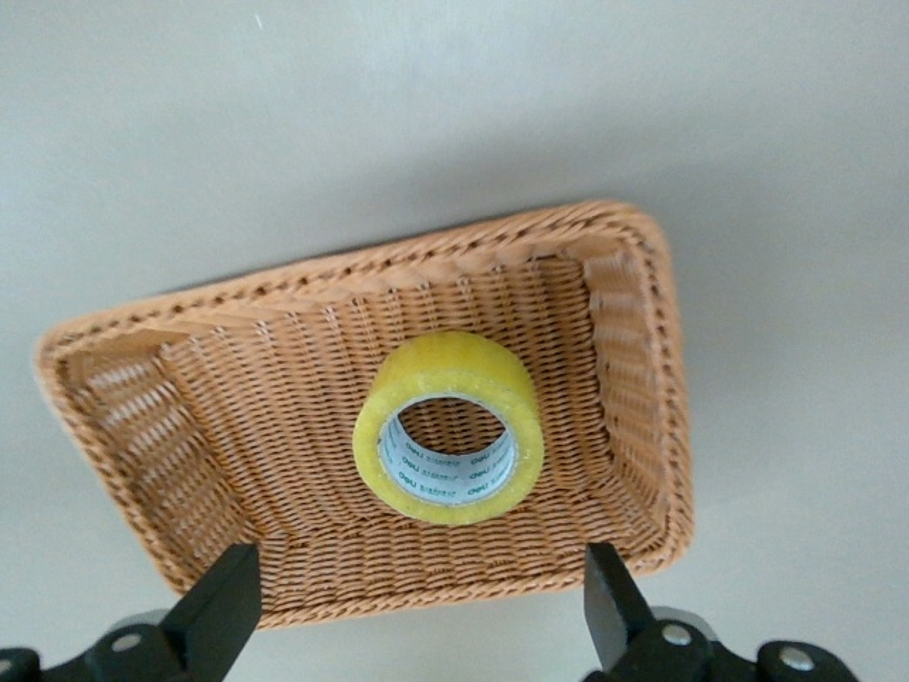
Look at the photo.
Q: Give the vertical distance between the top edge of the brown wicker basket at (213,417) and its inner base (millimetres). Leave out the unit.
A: 57
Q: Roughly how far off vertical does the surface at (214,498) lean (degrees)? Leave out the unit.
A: 23
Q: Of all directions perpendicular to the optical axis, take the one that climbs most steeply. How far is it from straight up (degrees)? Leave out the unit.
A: 65
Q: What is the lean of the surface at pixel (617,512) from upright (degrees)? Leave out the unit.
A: 20
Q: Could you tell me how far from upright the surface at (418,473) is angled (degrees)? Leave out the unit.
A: 5
